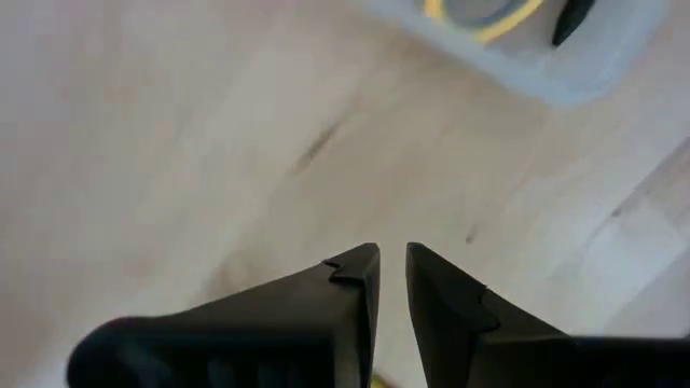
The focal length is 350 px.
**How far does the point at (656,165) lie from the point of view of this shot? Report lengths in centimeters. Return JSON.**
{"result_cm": 17.3}

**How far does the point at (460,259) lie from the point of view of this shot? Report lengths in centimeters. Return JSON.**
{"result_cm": 17.8}

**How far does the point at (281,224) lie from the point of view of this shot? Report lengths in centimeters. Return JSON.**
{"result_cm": 16.9}

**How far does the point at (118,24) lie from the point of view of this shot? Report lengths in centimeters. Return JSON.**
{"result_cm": 14.6}

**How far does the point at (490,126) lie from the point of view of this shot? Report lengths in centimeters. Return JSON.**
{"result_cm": 16.4}

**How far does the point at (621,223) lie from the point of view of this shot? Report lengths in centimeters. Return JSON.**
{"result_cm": 17.8}

